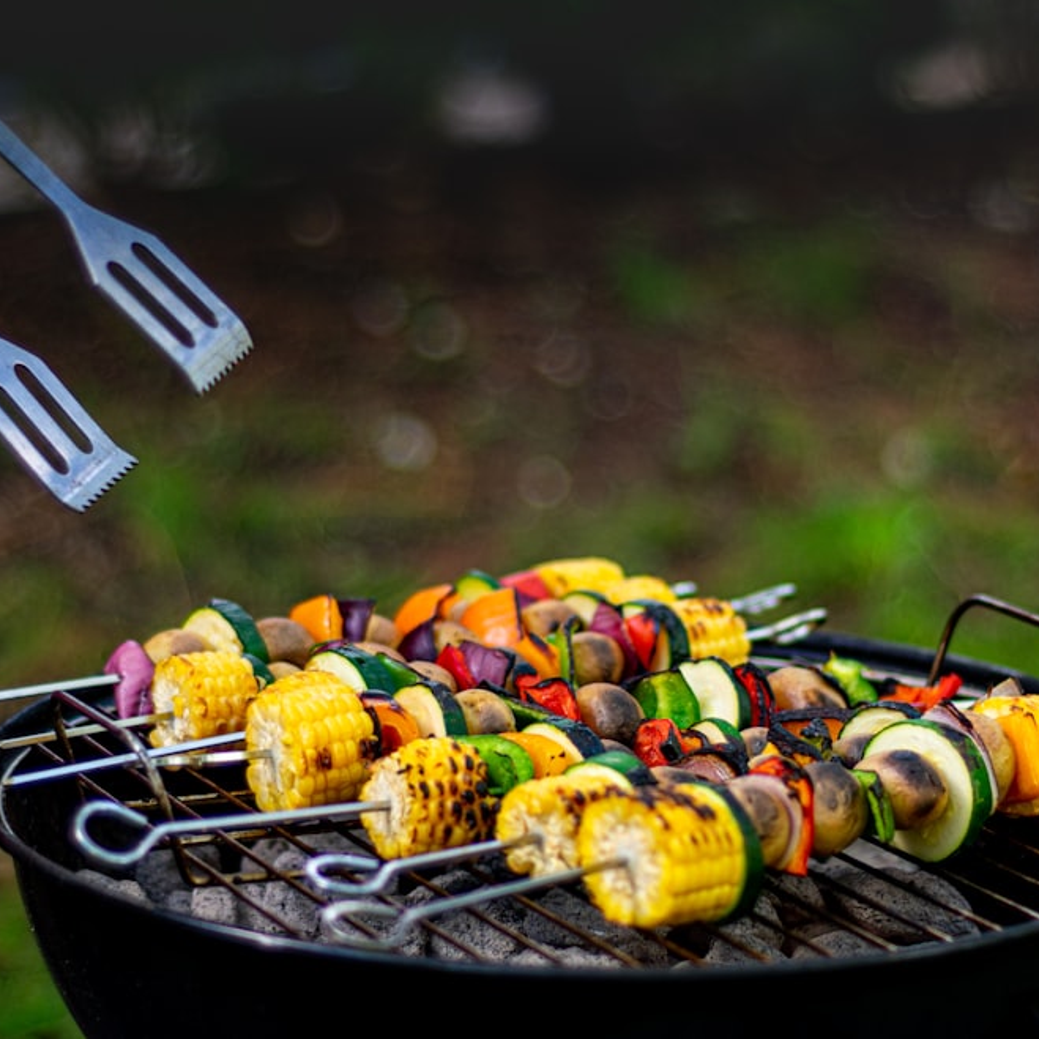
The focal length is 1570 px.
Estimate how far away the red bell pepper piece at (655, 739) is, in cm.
222.5
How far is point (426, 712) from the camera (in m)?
2.154
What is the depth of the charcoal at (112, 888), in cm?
227.1
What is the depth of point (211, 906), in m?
2.277
